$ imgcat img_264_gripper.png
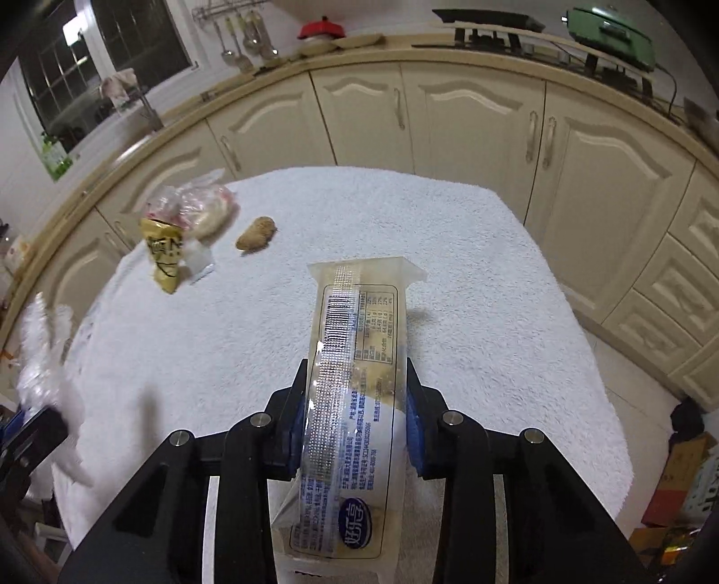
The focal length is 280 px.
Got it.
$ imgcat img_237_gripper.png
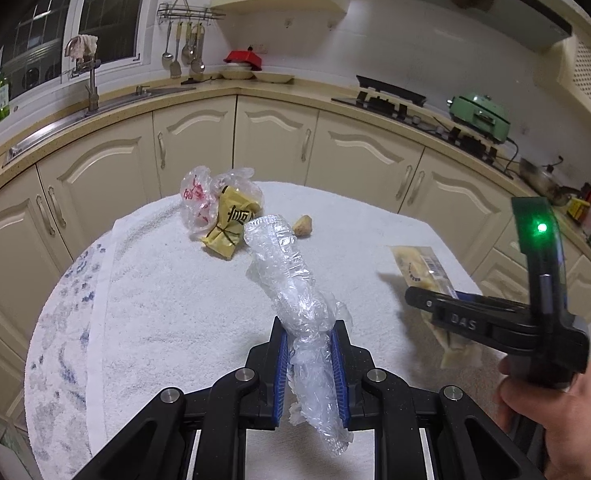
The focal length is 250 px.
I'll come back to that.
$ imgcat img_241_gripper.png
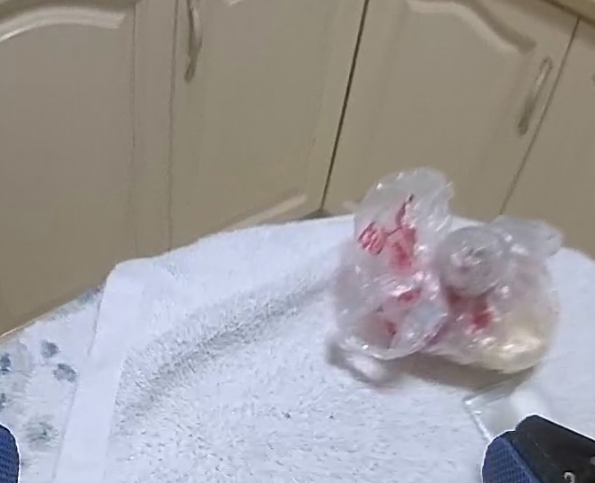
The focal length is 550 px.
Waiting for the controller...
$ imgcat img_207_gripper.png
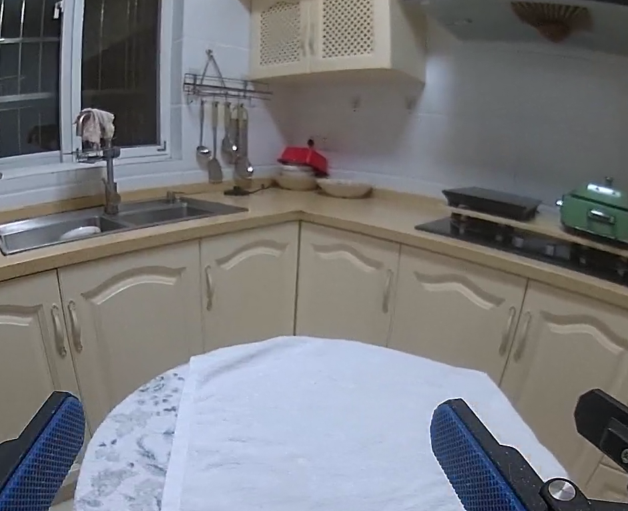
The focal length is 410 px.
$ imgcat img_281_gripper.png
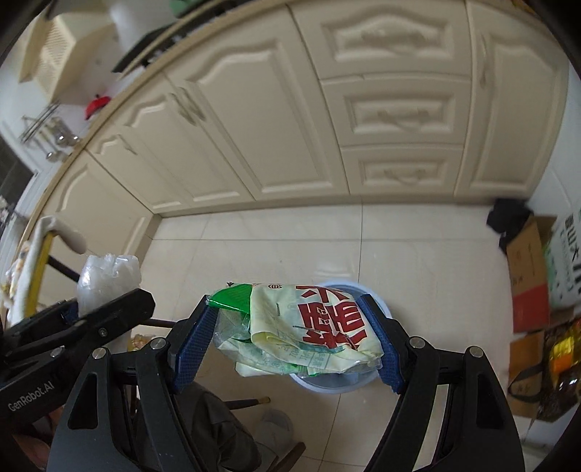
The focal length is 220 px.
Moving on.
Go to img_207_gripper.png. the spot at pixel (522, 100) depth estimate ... 60 in
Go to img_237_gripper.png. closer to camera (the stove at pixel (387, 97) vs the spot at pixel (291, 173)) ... the stove at pixel (387, 97)
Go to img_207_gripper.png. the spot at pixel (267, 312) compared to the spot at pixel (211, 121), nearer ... the spot at pixel (267, 312)
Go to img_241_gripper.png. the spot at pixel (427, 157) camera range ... 45 in
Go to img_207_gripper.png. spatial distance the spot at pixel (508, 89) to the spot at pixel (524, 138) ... 8 in
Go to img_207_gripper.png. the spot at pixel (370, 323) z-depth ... 60 in
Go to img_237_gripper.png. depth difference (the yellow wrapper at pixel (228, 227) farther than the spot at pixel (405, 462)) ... 9 in
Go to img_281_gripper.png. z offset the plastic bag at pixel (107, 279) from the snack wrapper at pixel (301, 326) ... 1 in
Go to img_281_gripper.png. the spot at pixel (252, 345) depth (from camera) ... 3 in
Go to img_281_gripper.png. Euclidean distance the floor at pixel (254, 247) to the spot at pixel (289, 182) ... 13 in
